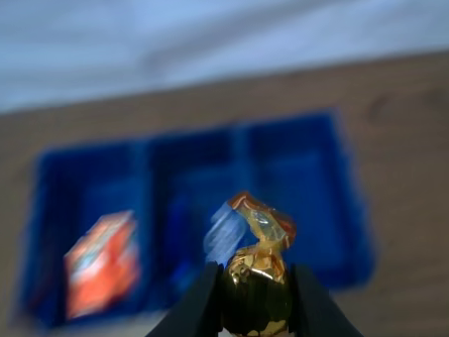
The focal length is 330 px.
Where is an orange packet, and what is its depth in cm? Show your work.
Pixel: (101, 263)
Edge pixels: (101, 217), (103, 310)
Span in pixels = √((103 - 101)² + (310 - 217)²) = 93 px
Physical span ≈ 9.5 cm
Distance = focal length × physical span / span in pixels = 330 × 9.5 / 93 = 33.7 cm
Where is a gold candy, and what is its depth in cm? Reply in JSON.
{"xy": [256, 271], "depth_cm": 8.0}
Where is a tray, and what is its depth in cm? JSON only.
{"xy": [305, 149], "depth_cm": 39.4}
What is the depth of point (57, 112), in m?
0.455
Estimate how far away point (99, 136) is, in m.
0.434
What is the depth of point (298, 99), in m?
0.444
